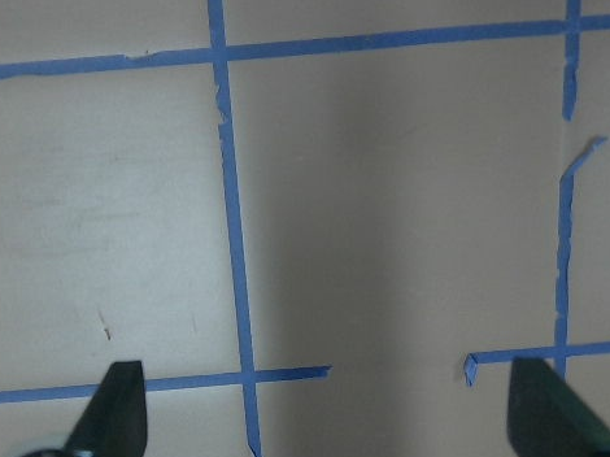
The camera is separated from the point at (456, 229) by forty-four centimetres.
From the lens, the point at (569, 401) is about twelve centimetres away.
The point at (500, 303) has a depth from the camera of forty-six centimetres.
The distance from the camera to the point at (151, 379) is forty-six centimetres.
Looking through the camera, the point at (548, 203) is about forty-four centimetres away.
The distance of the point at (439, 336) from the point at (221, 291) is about seventeen centimetres.
